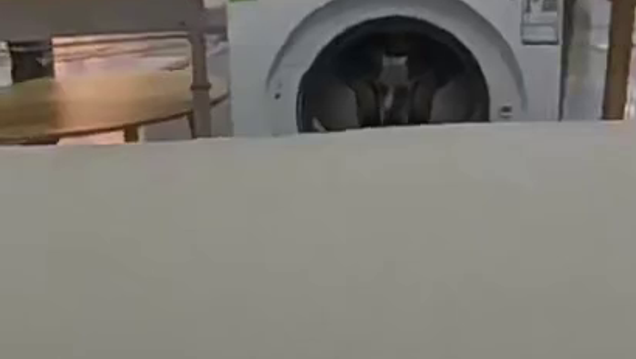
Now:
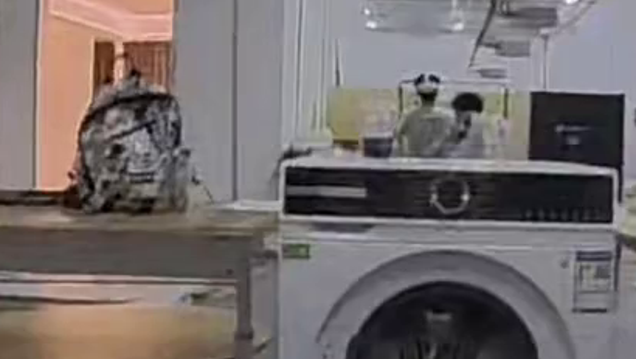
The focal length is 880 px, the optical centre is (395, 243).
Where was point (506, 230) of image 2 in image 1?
out of view
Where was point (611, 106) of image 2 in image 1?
out of view
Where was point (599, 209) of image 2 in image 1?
out of view
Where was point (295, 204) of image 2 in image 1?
out of view
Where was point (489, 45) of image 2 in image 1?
out of view
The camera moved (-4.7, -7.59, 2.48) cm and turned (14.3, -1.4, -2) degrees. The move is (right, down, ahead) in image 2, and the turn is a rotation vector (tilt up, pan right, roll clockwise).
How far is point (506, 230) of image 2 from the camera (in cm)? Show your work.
Match in image 1: out of view, so can't triangulate
Depth ≈ 148.3 cm
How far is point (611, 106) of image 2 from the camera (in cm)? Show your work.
Match in image 1: out of view, so can't triangulate
Depth ≈ 789.7 cm
